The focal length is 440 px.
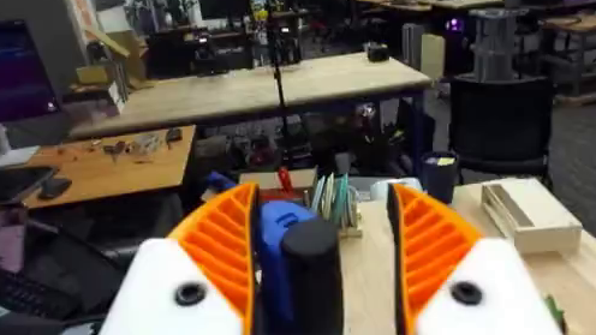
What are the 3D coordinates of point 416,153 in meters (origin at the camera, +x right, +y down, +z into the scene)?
(0.691, -0.084, 2.535)

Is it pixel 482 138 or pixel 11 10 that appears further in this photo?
pixel 11 10

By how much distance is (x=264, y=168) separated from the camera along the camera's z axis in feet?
9.163

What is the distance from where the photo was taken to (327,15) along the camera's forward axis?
6293 mm

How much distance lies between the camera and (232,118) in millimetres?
2280

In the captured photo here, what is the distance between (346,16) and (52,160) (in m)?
5.222

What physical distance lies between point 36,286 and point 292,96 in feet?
5.437

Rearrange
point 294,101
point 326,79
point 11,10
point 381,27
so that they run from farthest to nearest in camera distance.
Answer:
point 381,27, point 11,10, point 326,79, point 294,101

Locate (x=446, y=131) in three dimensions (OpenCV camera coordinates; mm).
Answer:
(1216, -296, 3550)

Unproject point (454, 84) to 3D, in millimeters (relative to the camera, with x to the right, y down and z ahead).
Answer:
(706, -374, 1952)

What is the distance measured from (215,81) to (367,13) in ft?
13.161

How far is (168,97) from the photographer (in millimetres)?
2633

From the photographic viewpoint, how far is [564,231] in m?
0.744

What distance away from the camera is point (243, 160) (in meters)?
2.931

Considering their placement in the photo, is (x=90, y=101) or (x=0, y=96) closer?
(x=0, y=96)

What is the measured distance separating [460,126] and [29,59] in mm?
1823

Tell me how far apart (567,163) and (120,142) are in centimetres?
265.8

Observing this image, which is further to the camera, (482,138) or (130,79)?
(130,79)

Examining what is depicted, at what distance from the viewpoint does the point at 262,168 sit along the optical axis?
2797 mm

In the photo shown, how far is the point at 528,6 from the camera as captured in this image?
4.083 meters

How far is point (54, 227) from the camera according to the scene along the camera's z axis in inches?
40.87

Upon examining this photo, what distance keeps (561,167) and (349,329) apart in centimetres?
265.5

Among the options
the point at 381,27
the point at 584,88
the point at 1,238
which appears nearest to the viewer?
the point at 1,238
